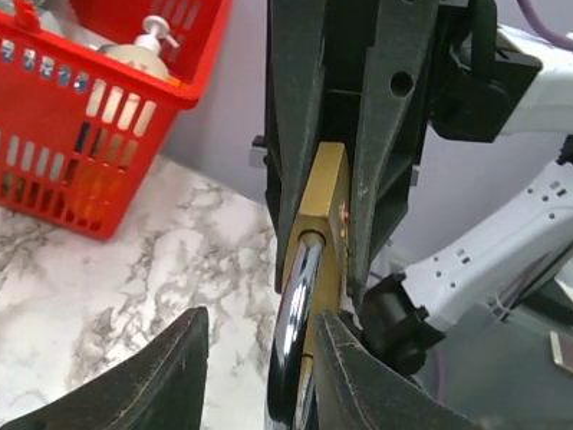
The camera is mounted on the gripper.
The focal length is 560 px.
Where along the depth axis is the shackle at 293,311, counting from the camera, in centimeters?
14.2 cm.
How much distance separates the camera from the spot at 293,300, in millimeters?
143 mm.
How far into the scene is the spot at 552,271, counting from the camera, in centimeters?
86.4 cm.
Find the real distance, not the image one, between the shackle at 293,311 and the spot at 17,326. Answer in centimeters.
46.2 cm.
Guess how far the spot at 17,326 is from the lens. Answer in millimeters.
519 mm.
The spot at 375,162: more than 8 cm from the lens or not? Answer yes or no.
Yes.
